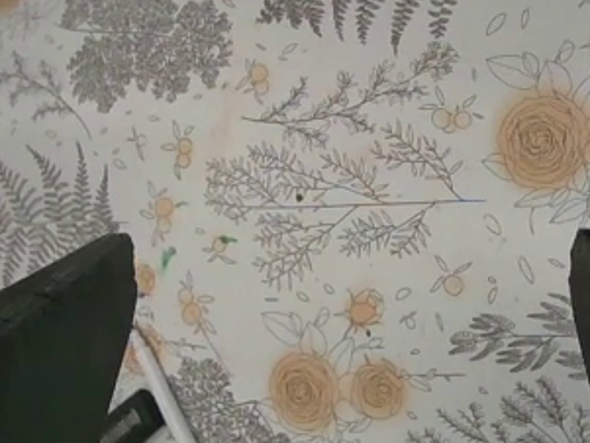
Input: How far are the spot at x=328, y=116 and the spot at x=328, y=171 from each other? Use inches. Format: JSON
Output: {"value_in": 1.1}
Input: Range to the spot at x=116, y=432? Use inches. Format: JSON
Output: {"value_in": 17.3}
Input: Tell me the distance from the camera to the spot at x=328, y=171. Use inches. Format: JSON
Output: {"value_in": 15.1}
